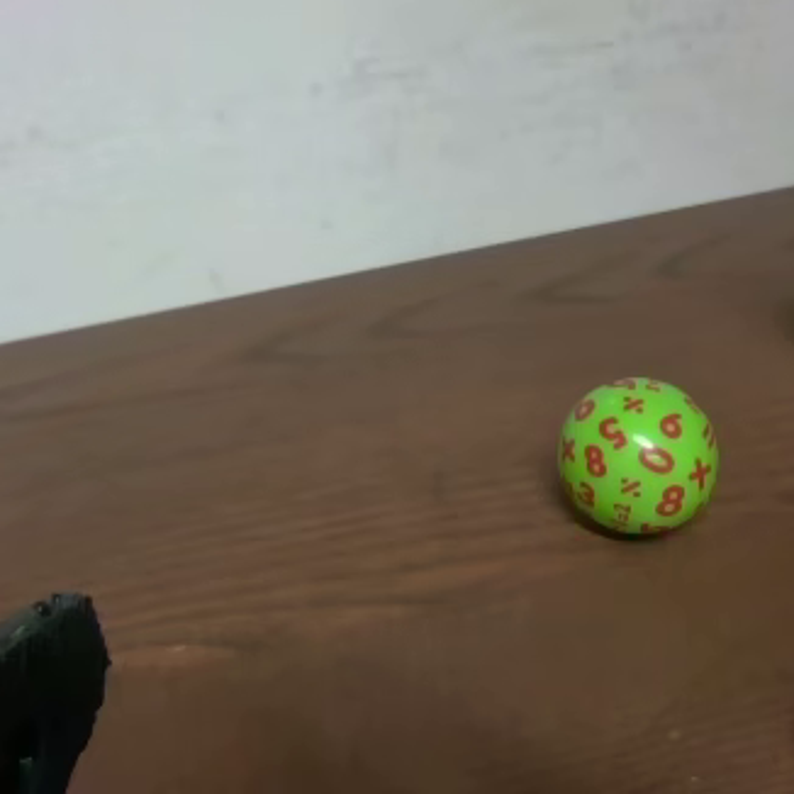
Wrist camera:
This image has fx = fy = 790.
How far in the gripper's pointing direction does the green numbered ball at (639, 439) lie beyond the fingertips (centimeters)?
19.3
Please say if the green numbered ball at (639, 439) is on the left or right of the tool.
right
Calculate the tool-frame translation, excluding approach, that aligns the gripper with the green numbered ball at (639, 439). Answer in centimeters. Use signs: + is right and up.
[6.9, -9.3]
